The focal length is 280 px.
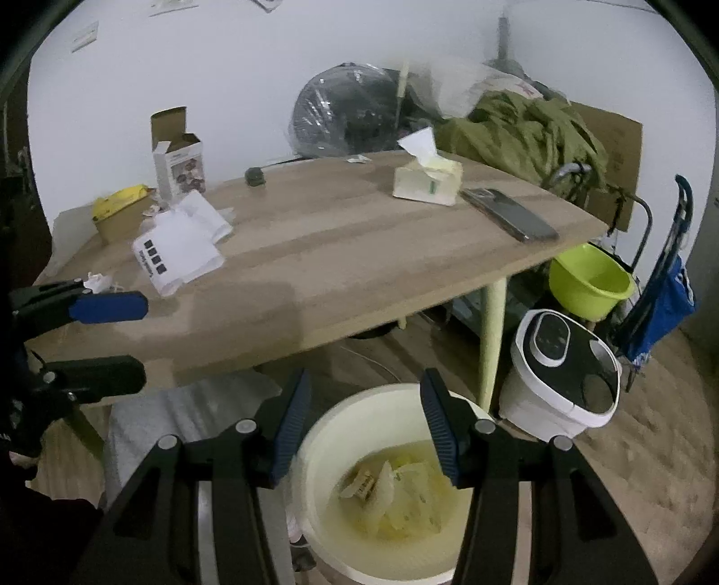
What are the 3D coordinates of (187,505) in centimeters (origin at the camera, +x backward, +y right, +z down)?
(-4.7, -4.9, 5.6)

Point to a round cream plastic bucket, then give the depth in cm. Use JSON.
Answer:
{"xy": [323, 455], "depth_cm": 26.4}

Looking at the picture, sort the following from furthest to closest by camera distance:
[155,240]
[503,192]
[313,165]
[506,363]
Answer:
[506,363] → [313,165] → [503,192] → [155,240]

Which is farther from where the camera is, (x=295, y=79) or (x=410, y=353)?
(x=410, y=353)

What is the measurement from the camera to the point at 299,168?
59.5cm

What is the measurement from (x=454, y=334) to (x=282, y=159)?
3.241 feet

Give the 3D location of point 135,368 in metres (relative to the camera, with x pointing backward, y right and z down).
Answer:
(-0.086, -0.099, 0.030)

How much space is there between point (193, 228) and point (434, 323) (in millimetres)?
1078

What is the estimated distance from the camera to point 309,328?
0.201 meters

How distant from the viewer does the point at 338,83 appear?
708 mm

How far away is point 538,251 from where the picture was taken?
275 mm

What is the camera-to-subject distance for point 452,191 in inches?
14.07

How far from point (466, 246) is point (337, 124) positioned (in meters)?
0.733

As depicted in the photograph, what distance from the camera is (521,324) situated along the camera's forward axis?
2.330 ft

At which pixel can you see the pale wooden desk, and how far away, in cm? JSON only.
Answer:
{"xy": [341, 269], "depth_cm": 25.8}

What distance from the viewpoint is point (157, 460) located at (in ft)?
0.172

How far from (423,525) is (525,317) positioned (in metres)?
0.659

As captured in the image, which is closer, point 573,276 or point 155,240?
point 155,240

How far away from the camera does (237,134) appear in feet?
2.375
